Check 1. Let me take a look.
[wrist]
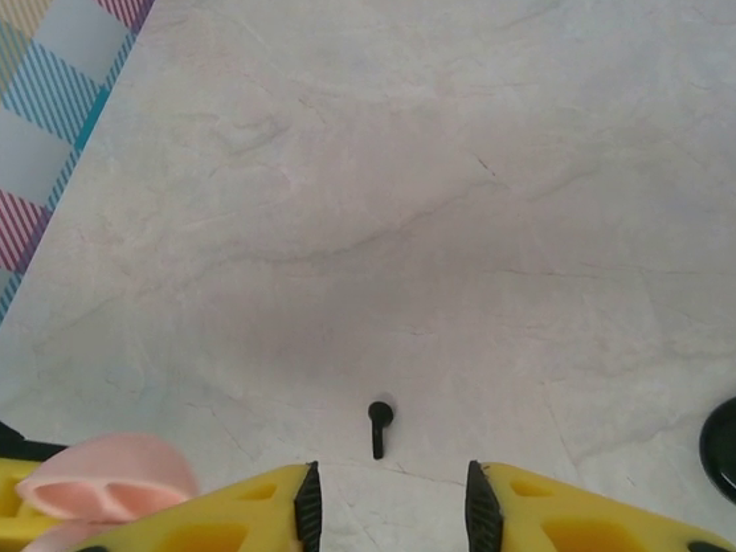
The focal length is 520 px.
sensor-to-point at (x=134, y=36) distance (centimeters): 71.9
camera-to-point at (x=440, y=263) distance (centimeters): 32.4
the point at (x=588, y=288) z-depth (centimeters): 27.1
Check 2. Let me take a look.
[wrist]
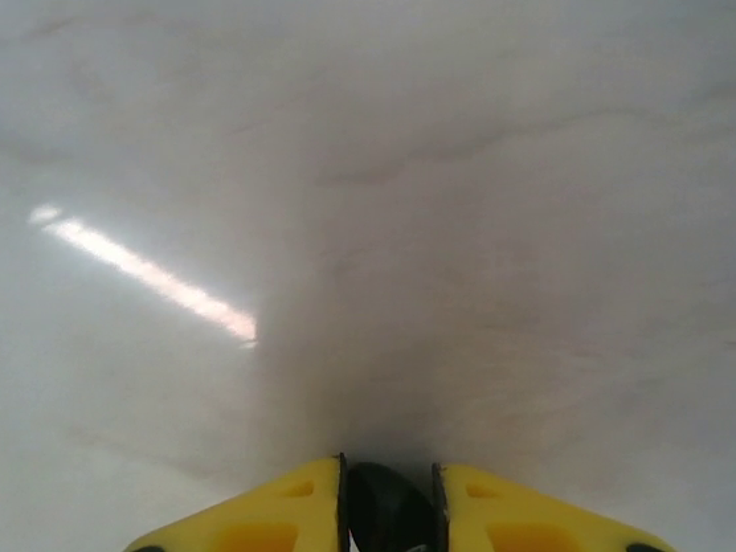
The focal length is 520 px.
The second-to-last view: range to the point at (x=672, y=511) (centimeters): 21.9
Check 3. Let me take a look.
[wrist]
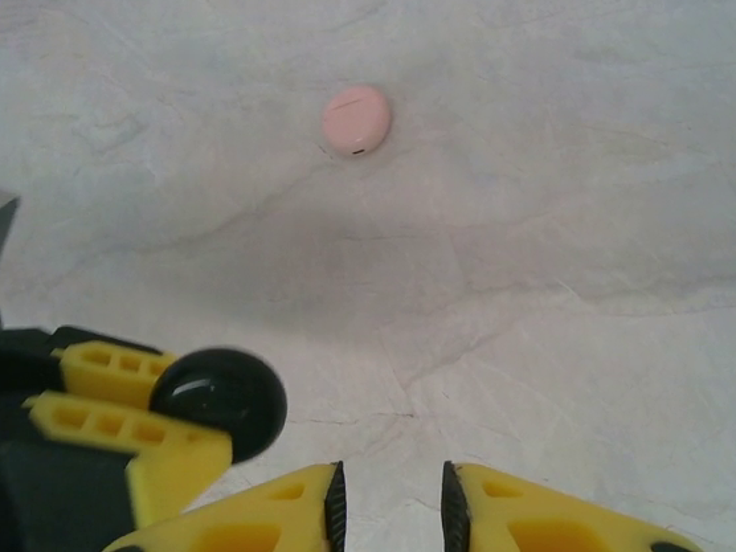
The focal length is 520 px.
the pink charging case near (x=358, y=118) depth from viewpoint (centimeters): 35.6
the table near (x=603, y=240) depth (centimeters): 28.7
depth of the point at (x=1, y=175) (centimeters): 54.1
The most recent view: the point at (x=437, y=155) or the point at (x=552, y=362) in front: point at (x=552, y=362)
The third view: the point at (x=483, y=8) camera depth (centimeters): 36.5
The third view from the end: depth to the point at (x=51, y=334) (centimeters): 53.4
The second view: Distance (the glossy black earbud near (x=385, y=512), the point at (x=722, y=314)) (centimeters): 6.3
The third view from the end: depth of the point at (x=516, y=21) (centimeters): 35.6
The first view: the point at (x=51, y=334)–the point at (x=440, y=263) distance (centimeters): 42.9
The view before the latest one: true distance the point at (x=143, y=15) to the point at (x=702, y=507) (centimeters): 12.2
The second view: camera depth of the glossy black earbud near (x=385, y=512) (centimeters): 8.4
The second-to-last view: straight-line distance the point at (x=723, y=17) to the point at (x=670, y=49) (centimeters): 0.7
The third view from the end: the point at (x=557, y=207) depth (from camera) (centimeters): 29.5
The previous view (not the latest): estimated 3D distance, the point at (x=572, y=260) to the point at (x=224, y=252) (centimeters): 5.4
